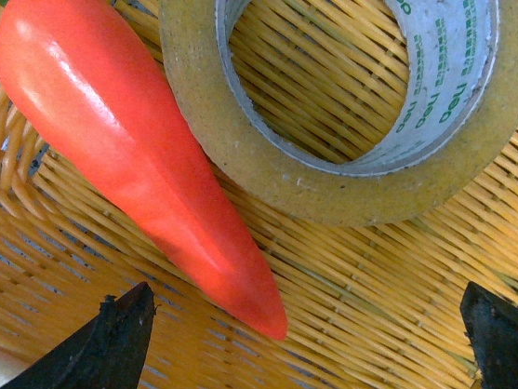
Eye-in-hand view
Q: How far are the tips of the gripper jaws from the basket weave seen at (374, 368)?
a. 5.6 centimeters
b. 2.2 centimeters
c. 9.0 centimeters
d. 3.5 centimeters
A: c
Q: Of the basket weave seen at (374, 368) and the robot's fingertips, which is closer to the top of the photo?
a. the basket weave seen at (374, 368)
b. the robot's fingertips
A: b
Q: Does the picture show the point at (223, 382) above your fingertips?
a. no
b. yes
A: a
